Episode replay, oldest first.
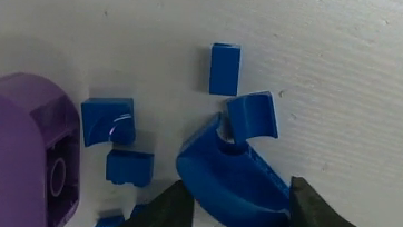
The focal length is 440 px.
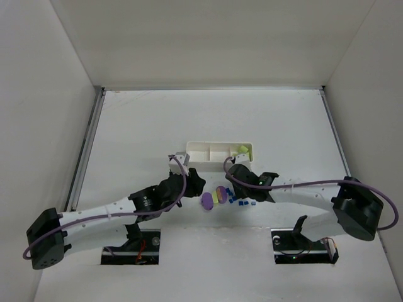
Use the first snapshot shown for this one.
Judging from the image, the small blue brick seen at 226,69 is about 17 mm long.
